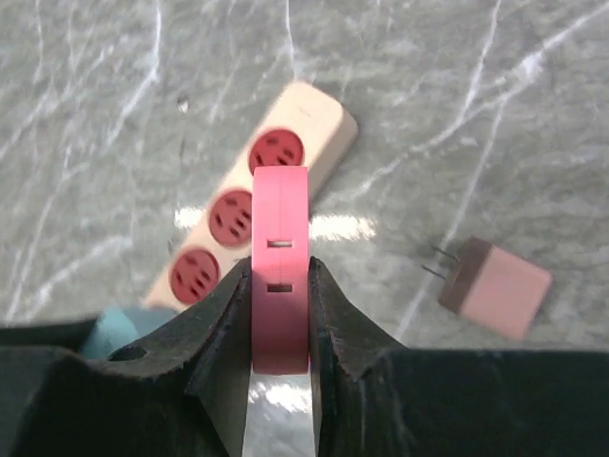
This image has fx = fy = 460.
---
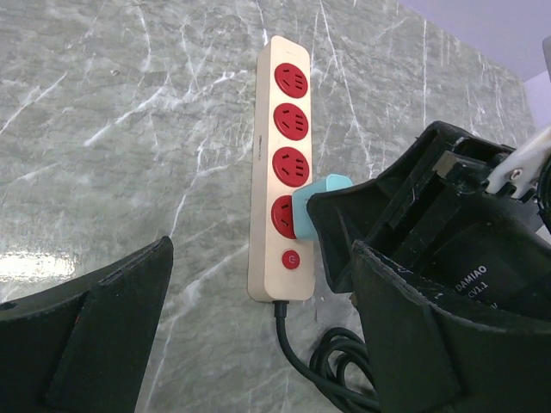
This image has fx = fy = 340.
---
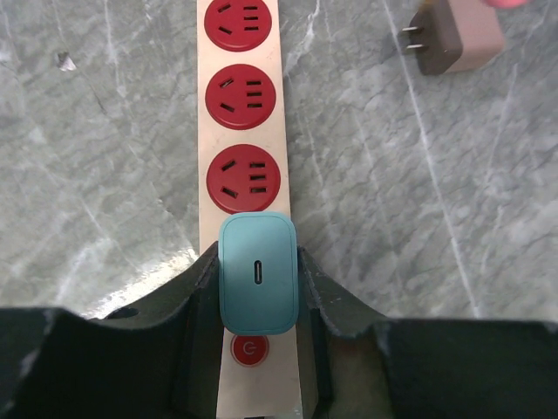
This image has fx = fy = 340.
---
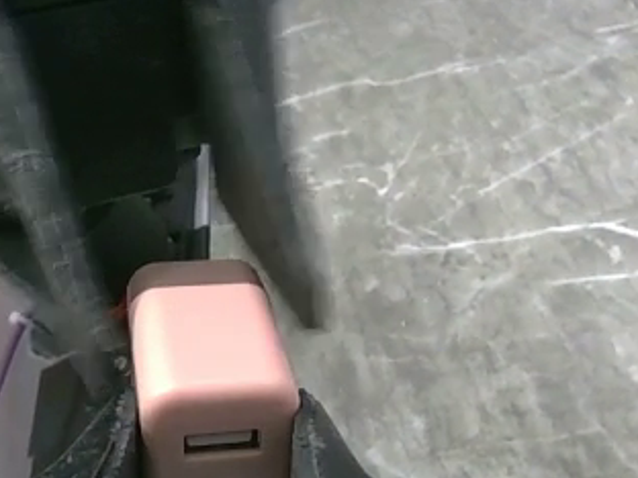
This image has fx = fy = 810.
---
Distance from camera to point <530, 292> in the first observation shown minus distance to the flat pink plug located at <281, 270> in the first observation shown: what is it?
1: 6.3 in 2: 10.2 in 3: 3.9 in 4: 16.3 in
3
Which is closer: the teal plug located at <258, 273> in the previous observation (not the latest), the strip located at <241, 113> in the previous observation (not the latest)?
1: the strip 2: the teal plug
2
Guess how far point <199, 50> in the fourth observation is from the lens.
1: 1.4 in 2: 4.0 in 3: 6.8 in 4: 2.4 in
3
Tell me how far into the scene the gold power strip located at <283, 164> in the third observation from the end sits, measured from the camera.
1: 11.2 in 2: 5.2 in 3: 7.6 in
1
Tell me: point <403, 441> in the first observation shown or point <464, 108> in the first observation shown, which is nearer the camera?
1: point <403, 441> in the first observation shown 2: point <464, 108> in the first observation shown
1
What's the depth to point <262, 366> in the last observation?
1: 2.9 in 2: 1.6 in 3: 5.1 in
3
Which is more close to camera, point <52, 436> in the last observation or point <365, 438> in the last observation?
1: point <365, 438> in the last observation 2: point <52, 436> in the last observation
1
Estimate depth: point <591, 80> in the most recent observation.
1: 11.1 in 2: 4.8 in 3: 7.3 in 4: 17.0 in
4
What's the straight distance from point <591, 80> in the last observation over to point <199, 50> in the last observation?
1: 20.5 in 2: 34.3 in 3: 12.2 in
3
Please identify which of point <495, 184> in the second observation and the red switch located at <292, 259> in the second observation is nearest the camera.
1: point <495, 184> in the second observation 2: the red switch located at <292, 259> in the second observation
1
